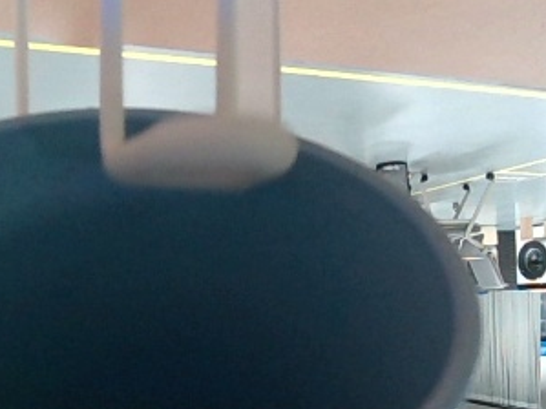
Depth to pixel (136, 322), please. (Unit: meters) 0.14m
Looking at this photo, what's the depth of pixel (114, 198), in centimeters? 13cm
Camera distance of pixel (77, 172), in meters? 0.13m
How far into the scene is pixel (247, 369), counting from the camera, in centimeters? 14cm
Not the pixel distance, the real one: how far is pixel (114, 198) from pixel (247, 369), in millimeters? 44mm
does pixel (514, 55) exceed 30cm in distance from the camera Yes
